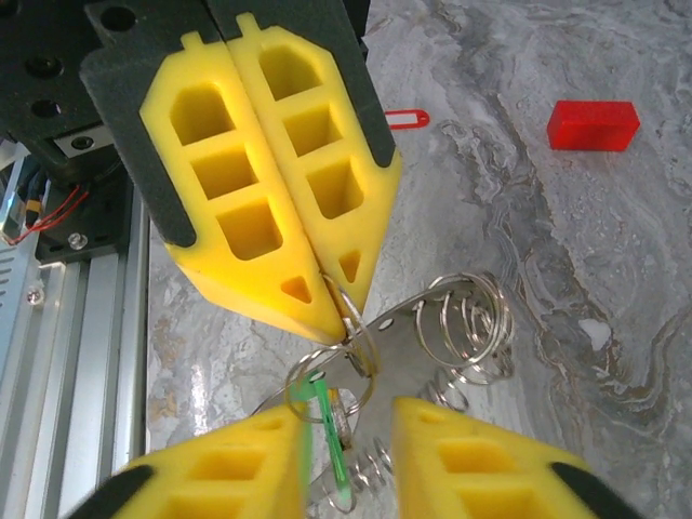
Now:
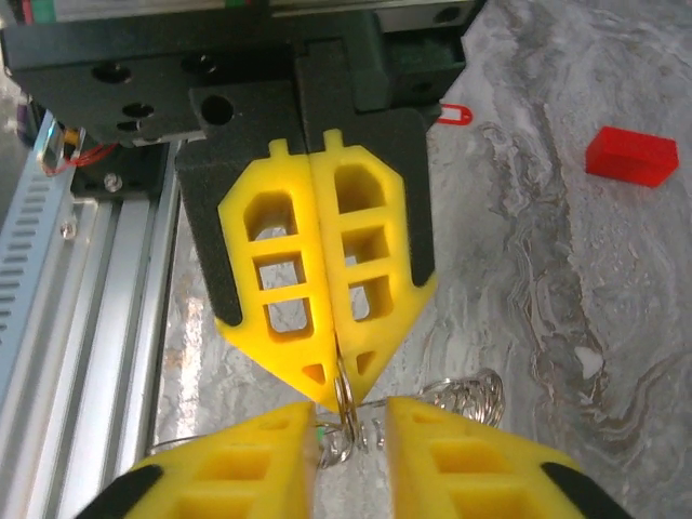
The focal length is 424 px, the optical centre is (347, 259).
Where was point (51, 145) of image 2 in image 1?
[12, 215]
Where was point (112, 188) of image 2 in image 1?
[78, 246]
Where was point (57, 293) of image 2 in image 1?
[29, 362]
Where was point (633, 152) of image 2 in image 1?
[592, 119]
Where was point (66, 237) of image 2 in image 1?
[34, 303]
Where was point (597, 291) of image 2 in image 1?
[588, 260]
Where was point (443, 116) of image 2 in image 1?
[401, 122]
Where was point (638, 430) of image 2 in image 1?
[664, 395]
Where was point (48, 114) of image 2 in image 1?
[10, 185]
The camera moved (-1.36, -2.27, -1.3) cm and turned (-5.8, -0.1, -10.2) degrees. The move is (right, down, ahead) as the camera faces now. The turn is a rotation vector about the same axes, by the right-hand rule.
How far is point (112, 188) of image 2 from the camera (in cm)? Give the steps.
Match in image 1: (78, 246)
Lens distortion: small
With the camera's turn undone = (78, 246) rotated by (5.8, 0.1, 10.2) degrees = (86, 155)
Disparity in y = 155 - 188 = -33 px
Pixels from centre = 155 - 259 = -104 px
Depth = (focal length · move down - pixels from centre · move ahead) / disparity = (424 · (-2.27) - (-104) · (-1.3)) / (-33) = (-962.48 - 135.2) / (-33) = -1097.68 / (-33) = 33.3 cm
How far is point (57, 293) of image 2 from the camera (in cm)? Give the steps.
Match in image 1: (29, 362)
Lens distortion: small
With the camera's turn undone = (29, 362) rotated by (5.8, 0.1, 10.2) degrees = (25, 261)
Disparity in x = 25 - 57 = -32 px
Pixels from centre = 25 - 347 = -322 px
Depth = (focal length · move right - pixels from centre · move ahead) / disparity = (424 · (-1.36) - (-322) · (-1.3)) / (-32) = (-576.64 - 418.6) / (-32) = -995.24 / (-32) = 31.1 cm
